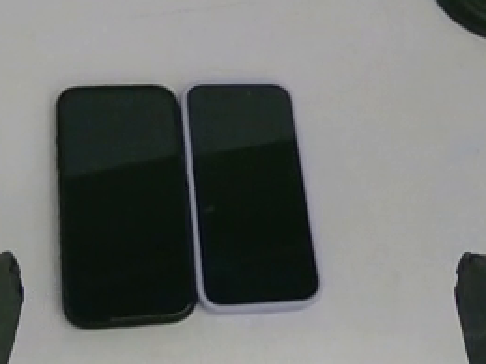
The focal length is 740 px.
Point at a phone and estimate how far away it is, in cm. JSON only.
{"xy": [126, 266], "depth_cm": 41.7}
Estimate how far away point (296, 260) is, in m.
0.439
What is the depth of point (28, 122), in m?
0.449
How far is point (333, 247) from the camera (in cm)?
45.7
